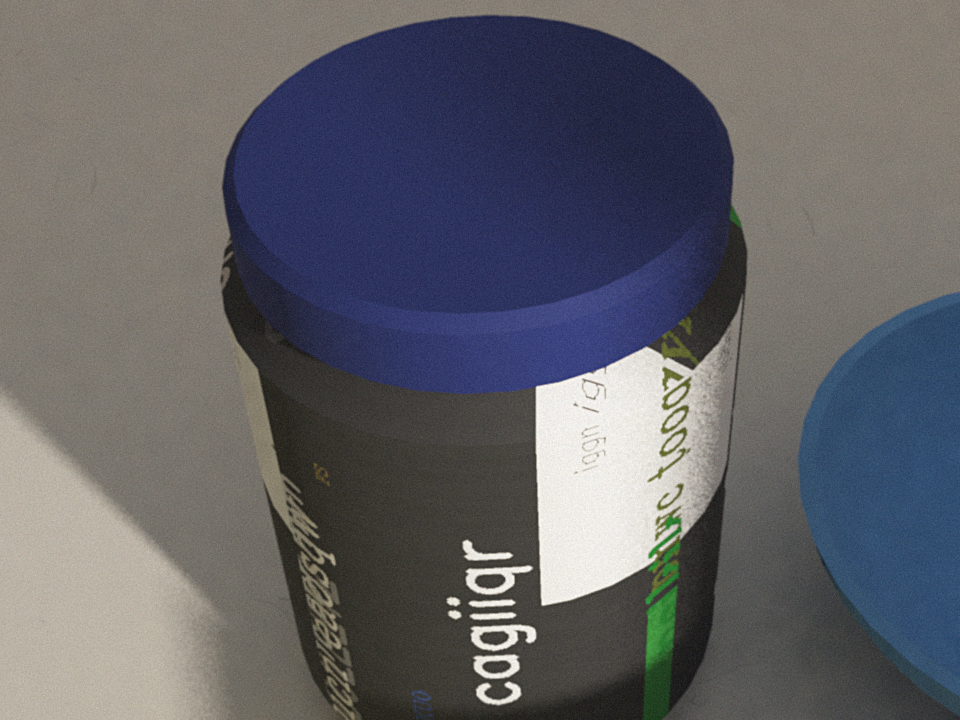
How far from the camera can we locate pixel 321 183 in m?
0.220

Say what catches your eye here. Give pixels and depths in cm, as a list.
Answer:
- jar [490,366]: 20.3 cm

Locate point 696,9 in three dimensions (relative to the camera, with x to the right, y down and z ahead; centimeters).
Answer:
(6.5, -10.5, 45.8)

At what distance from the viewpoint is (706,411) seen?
0.229 meters

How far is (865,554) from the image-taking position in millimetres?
295

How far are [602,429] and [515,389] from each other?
15 millimetres

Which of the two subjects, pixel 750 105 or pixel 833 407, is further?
pixel 750 105

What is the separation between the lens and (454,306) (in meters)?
0.200

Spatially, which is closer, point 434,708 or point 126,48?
point 434,708

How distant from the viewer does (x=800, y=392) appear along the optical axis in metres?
0.344

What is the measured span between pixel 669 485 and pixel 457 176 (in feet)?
0.187

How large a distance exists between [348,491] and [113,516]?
0.396ft

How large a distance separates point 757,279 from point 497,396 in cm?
17.7

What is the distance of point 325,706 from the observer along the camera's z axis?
0.292m

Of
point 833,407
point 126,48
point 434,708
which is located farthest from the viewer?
point 126,48

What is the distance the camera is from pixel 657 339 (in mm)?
215

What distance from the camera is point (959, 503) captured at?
31.4 cm

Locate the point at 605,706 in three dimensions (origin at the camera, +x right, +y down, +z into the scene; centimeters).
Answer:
(2.2, 6.0, 26.2)
